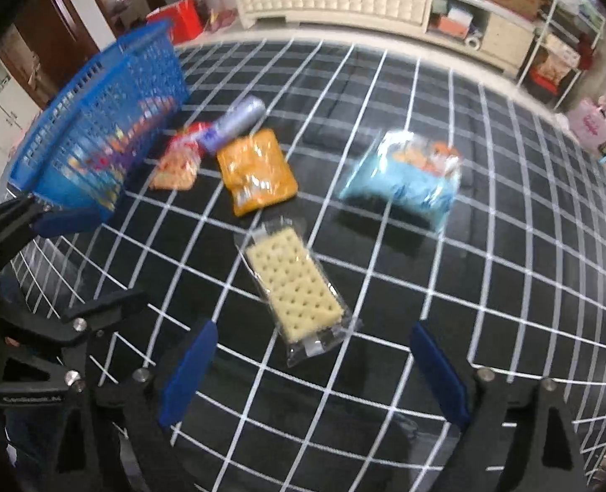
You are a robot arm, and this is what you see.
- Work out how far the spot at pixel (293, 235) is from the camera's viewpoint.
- 0.182 m or so.
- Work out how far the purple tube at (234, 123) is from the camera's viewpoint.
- 0.229 m or so.
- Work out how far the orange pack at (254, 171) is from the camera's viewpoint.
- 0.215 m or so.
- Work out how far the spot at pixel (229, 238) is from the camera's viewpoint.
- 0.203 m or so.
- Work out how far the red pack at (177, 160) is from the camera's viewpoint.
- 0.235 m or so.
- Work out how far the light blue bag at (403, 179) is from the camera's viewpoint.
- 0.165 m or so.
